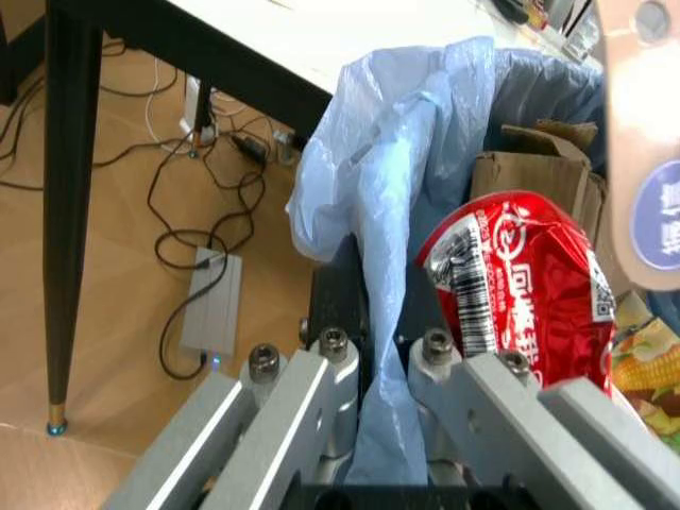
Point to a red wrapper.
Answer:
(521, 288)

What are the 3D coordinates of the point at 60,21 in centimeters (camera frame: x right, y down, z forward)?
(-23.9, -15.6, 29.3)

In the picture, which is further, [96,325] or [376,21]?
[96,325]

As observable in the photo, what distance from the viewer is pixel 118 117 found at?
1119mm

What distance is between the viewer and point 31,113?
3.331ft

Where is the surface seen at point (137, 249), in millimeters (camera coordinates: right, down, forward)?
(-549, -26, 943)

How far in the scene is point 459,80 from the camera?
5.76 inches

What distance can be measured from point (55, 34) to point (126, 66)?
3.697 feet

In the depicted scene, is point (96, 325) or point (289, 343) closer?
point (96, 325)

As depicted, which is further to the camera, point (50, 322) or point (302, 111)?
point (50, 322)

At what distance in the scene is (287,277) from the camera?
111.4 cm

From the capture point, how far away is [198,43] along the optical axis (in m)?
0.256

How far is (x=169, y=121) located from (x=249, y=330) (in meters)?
0.662

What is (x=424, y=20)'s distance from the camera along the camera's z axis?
0.458 metres

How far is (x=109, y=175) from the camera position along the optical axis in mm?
1011

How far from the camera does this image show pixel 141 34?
25.9 centimetres

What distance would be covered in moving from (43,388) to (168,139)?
67.3 cm

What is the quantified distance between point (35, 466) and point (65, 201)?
50.6 centimetres
